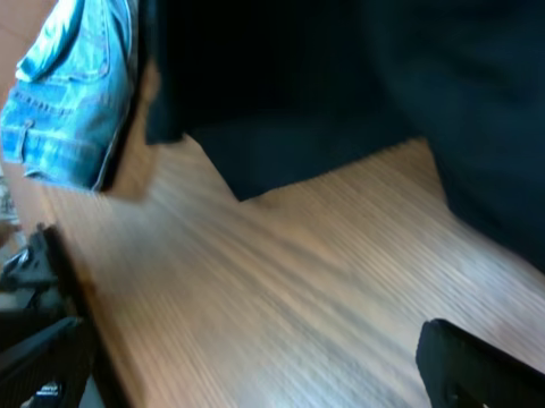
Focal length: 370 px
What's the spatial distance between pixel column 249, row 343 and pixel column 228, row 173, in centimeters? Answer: 12.6
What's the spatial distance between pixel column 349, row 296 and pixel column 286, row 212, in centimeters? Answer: 6.9
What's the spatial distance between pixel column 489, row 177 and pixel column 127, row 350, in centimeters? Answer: 29.2
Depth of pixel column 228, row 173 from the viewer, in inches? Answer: 11.4
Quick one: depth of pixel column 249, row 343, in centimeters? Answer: 24.4
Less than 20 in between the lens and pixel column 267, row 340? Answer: yes
